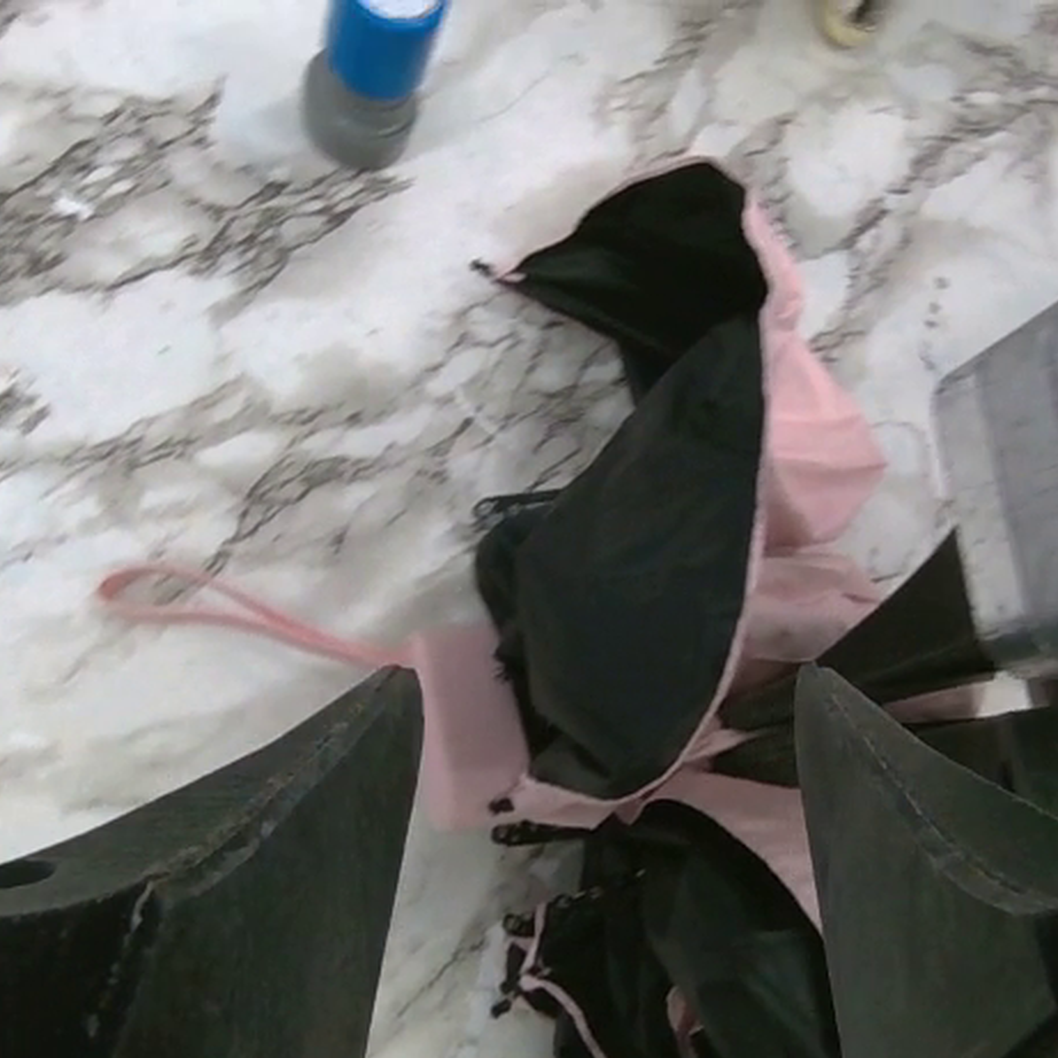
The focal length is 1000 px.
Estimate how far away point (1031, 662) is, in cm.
11.9
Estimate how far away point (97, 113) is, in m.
0.27
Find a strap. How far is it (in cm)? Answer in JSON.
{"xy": [255, 618], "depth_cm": 26.6}
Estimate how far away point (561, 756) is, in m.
0.22
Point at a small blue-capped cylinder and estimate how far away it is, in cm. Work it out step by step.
Pixel: (384, 67)
Opposite edges: (324, 50), (430, 50)
Size in pixels = 430 − 324 = 106 px
Physical size ≈ 2.9 cm
Distance from the camera = focal length × physical size / size in pixels = 1000 × 2.9 / 106 = 27.4 cm
